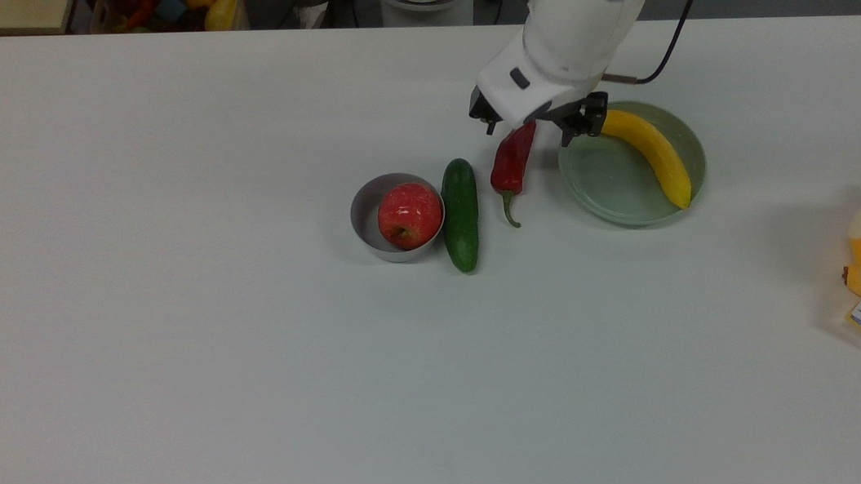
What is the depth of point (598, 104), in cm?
78.4
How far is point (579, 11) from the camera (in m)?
0.571
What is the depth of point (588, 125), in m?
0.831
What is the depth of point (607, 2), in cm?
55.6
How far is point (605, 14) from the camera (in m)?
0.568
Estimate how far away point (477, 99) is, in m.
0.787
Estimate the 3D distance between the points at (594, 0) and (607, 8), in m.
0.014
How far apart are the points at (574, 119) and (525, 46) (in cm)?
17.0
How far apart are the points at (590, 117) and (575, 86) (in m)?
0.128
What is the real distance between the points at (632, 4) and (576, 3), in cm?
4.4
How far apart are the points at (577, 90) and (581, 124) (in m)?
0.150
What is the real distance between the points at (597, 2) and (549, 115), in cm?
19.6
